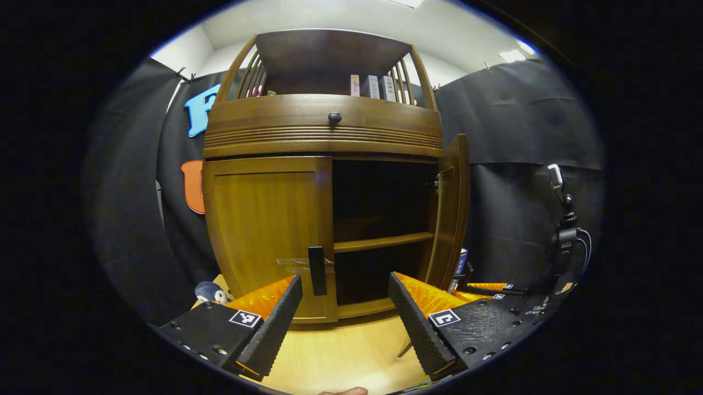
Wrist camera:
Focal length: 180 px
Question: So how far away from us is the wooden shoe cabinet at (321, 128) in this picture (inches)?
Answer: 12 in

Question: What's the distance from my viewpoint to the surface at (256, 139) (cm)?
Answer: 28 cm

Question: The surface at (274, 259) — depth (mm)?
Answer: 328 mm

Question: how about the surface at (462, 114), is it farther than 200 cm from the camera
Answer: no

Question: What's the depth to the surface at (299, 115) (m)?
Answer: 0.30 m

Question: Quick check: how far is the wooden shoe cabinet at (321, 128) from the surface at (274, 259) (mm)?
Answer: 316 mm

